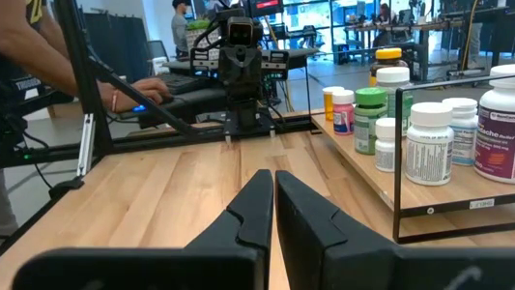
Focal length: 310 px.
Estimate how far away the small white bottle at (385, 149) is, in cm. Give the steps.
Physical span ≈ 7.3 cm
Opposite edges: (385, 118), (385, 171)
Span in pixels = 171 - 118 = 53 px
Depth = focal length · physical span / span in pixels = 310 · 7.3 / 53 = 42.7 cm
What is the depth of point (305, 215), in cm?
7.1
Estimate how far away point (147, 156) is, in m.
0.729
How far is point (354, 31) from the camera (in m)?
4.754
